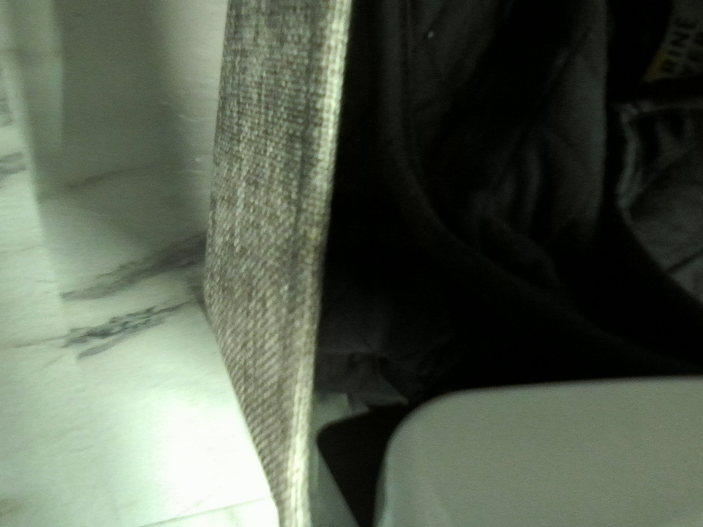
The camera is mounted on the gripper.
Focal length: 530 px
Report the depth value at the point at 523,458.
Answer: Approx. 6.8 cm
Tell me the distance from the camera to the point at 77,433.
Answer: Approx. 22.4 cm
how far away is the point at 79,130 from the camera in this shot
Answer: Approx. 20.1 cm
